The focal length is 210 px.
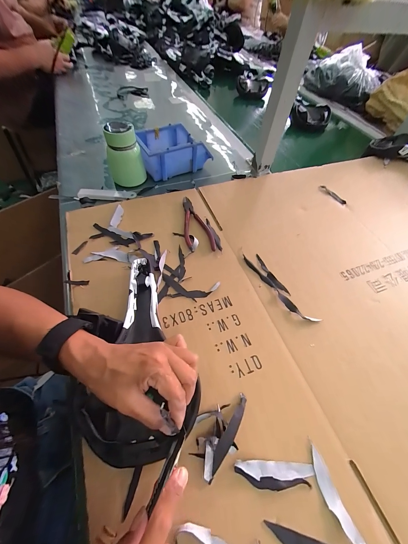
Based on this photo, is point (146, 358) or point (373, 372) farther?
point (373, 372)

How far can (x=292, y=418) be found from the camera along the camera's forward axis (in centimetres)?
27.5

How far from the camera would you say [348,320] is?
35.8 centimetres

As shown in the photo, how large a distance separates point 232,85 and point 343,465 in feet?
5.089

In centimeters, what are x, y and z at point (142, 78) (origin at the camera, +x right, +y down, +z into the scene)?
(-28.2, -89.1, 97.3)

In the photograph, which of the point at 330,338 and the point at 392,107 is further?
the point at 392,107

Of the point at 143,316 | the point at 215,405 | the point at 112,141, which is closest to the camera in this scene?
the point at 215,405

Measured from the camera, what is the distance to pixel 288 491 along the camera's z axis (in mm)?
237

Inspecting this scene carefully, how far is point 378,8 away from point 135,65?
1.033 meters

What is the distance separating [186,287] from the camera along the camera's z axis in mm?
369

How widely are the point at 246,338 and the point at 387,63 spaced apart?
1876 mm

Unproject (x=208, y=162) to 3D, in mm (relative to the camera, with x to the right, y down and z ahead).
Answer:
(13, -302, 581)

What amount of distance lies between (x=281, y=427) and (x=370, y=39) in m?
1.917

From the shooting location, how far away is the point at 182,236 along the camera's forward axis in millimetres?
431

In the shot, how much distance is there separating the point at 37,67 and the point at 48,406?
50.70 inches

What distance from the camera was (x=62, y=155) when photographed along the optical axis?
1.889 feet

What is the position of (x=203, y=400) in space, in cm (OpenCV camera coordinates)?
(-0.1, 16.8, 27.7)

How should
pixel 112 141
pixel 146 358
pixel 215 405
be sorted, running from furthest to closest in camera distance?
1. pixel 112 141
2. pixel 215 405
3. pixel 146 358

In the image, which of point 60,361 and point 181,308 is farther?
point 181,308

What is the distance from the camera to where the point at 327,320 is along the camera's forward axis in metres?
0.355

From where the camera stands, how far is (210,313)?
0.347 m

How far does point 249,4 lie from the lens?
1722 millimetres

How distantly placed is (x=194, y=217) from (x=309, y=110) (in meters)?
0.762
